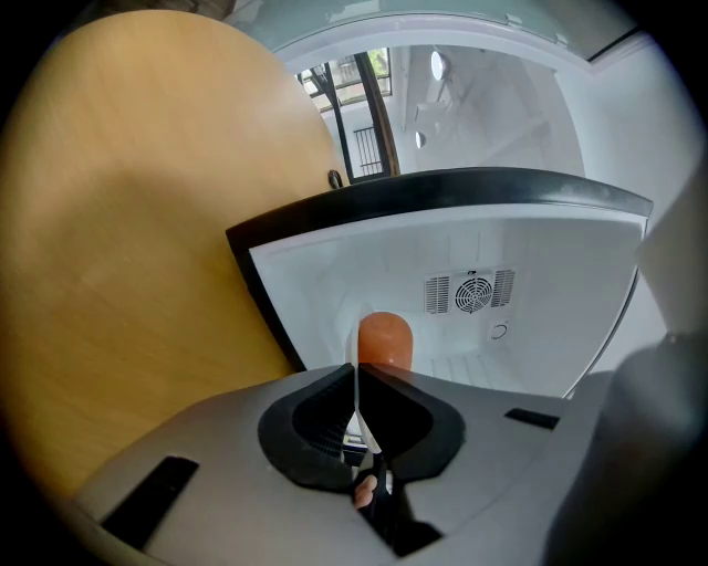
The surface at (245, 197) has a depth from the camera of 16.4 centimeters.
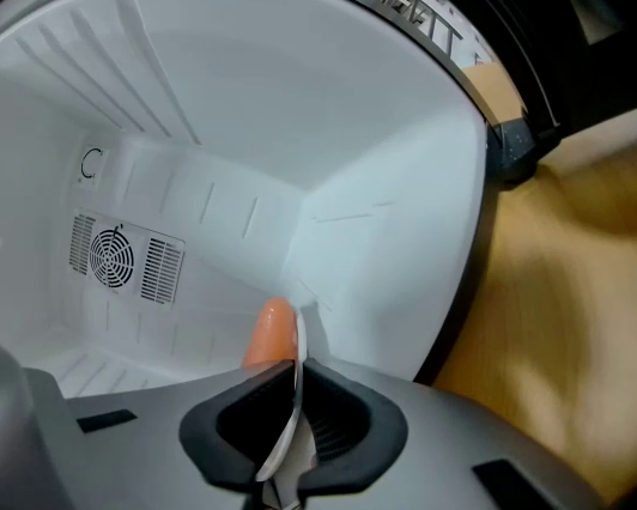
The surface at (174, 346) has a depth from the camera of 20.1 centimeters.
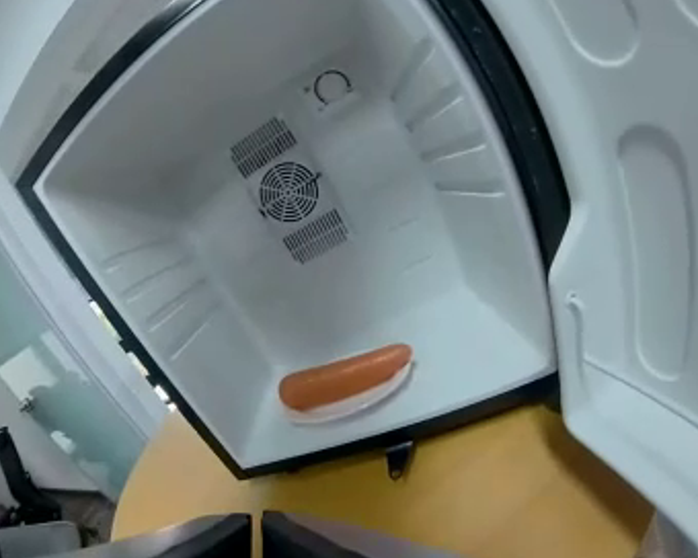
The surface at (413, 435) has a depth from the camera of 30.9 centimeters.
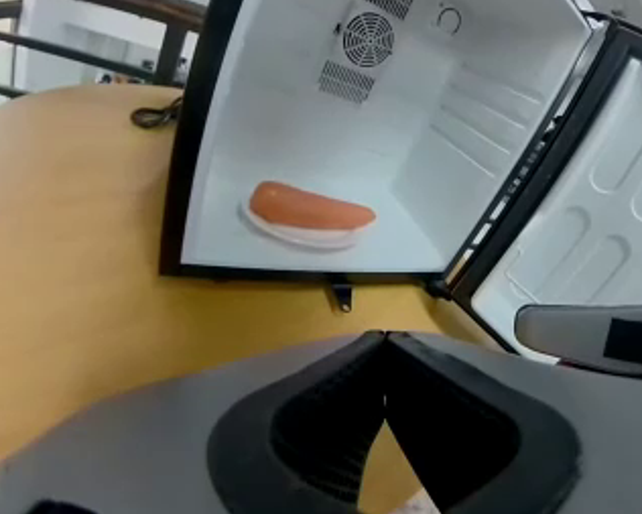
The surface at (263, 45) has a depth from the camera of 34.7 centimeters.
